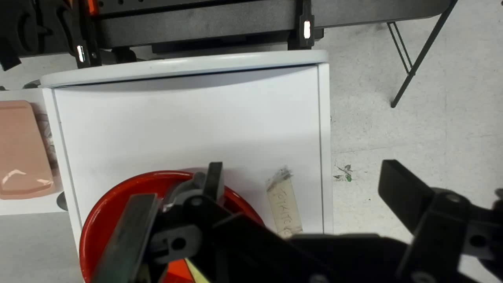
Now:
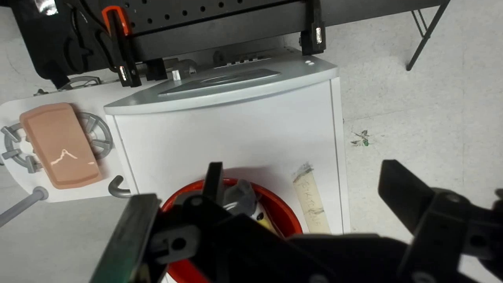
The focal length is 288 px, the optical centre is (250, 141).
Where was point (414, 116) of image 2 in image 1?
[398, 154]
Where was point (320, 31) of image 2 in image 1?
[308, 25]
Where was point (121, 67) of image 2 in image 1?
[79, 46]
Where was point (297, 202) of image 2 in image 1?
[271, 216]
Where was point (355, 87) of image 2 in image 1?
[340, 119]
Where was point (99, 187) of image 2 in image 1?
[50, 200]
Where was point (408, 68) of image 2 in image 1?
[392, 105]
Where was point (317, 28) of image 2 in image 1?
[306, 22]
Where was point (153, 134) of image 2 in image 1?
[100, 117]
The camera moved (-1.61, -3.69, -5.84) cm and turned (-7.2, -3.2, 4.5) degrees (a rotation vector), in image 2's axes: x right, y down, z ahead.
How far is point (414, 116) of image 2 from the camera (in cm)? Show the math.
In image 1: (398, 154)
Lens distortion: small
Corrected for the turn = (398, 154) rotated by (7.2, 3.2, -4.5) degrees = (419, 105)
Parallax in y = 105 − 116 = -11 px
Pixels from centre = 105 − 141 = -36 px
Depth = (focal length × move down − pixels from centre × move ahead) / parallax = (288 × (-3.69) − (-36) × (-5.84)) / (-11) = (-1062.72 − 210.24) / (-11) = -1272.96 / (-11) = 115.7 cm
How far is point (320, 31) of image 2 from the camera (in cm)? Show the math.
In image 1: (308, 25)
Lens distortion: small
Corrected for the turn = (308, 25) rotated by (7.2, 3.2, -4.5) degrees = (318, -27)
Parallax in y = -27 − 31 = -58 px
Pixels from centre = -27 − 141 = -168 px
Depth = (focal length × move down − pixels from centre × move ahead) / parallax = (288 × (-3.69) − (-168) × (-5.84)) / (-58) = (-1062.72 − 981.12) / (-58) = -2043.84 / (-58) = 35.2 cm
